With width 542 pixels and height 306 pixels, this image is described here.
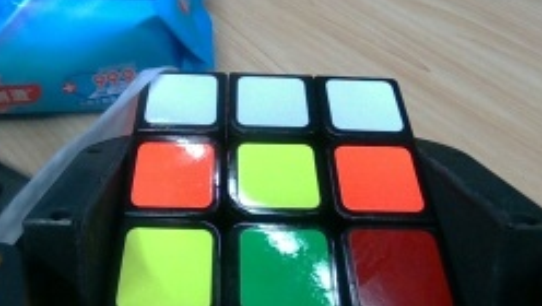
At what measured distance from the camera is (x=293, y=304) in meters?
0.066

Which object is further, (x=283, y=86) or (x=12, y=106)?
(x=12, y=106)

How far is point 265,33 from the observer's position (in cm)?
30.8

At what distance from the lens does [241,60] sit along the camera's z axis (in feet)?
0.952

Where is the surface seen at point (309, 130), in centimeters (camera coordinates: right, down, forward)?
(0.7, -0.4, 8.6)

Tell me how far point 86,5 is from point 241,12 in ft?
0.438

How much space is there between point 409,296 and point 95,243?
0.044 meters

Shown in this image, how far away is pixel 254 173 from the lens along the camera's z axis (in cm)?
7.9

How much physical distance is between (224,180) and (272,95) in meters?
0.022

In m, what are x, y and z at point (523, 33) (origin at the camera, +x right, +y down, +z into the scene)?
(0.167, -0.080, 0.335)

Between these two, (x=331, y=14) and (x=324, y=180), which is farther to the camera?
(x=331, y=14)

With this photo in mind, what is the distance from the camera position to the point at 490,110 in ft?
0.928

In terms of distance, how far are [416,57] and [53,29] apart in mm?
214

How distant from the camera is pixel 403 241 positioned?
0.075m

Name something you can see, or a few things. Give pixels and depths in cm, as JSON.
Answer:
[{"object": "puzzle cube", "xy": [272, 206], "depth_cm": 7.5}]

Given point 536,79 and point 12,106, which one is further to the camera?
point 536,79

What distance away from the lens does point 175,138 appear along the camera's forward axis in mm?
82

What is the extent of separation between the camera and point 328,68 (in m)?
0.292
